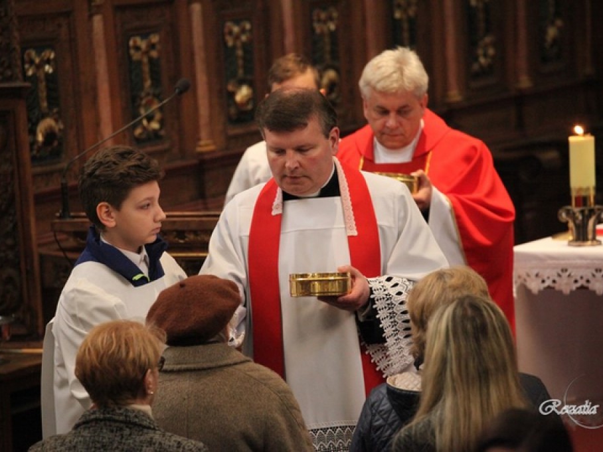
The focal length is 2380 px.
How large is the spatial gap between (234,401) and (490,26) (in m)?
17.2

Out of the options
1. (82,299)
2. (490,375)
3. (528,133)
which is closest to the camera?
(490,375)

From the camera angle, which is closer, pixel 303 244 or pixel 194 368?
pixel 194 368

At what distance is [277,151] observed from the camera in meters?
7.47

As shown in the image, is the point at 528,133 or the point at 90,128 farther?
the point at 528,133

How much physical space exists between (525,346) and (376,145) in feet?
4.63

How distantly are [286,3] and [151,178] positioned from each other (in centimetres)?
1012

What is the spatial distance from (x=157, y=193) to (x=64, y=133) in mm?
6806

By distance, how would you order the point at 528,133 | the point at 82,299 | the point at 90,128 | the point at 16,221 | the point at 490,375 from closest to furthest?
1. the point at 490,375
2. the point at 82,299
3. the point at 16,221
4. the point at 90,128
5. the point at 528,133

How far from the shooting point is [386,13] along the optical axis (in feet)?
64.4

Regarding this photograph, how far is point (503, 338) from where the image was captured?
5356mm

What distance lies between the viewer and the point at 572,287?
10314 millimetres

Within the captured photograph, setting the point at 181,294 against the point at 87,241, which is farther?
the point at 87,241

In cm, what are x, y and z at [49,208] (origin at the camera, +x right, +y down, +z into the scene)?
(-147, -10, 1390)

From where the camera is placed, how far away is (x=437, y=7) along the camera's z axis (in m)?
21.1

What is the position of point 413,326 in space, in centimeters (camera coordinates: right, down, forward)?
(28, 25, 601)

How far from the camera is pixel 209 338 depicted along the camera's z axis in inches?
237

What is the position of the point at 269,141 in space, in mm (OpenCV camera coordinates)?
(-99, -264, 7460)

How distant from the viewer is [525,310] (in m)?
11.4

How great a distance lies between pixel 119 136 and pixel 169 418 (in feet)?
29.2

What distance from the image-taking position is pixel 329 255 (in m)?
7.74

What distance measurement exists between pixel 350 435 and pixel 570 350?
4024 mm

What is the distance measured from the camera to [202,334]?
596cm
